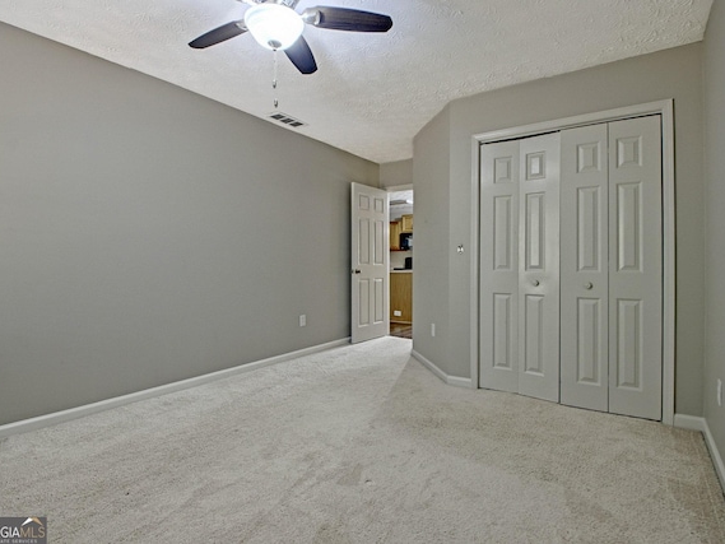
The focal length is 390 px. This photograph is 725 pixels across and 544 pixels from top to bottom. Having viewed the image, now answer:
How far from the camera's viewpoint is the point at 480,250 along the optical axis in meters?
3.23

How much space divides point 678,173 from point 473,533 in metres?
2.52

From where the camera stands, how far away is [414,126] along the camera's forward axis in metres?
4.04

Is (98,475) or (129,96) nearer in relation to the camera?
(98,475)

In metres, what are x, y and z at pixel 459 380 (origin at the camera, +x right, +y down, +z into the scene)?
(0.84, 0.94, 3.32)

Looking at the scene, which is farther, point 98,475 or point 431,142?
point 431,142

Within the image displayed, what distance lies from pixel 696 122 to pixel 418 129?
7.76 feet

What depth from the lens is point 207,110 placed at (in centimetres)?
347

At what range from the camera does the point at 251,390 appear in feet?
10.7

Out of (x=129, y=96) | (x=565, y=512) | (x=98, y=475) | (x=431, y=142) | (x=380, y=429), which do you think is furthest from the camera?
(x=431, y=142)

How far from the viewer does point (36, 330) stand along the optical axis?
2533 millimetres

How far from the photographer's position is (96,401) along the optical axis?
2.81 m

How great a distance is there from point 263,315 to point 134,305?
4.10 ft

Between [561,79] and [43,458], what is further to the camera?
[561,79]

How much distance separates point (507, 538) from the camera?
1.44 metres

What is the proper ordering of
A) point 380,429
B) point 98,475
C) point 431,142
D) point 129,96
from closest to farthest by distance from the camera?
point 98,475 < point 380,429 < point 129,96 < point 431,142

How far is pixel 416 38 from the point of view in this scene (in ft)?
8.03

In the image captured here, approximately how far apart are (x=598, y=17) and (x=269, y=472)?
3.08m

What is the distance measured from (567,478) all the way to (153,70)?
3789 mm

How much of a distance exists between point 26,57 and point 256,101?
61.3 inches

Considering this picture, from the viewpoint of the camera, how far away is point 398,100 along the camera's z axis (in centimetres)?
339

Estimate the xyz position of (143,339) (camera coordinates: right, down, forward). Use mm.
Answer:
(-1706, 526, 3059)

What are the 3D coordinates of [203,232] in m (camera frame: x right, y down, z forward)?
(-1.41, -0.35, 3.46)
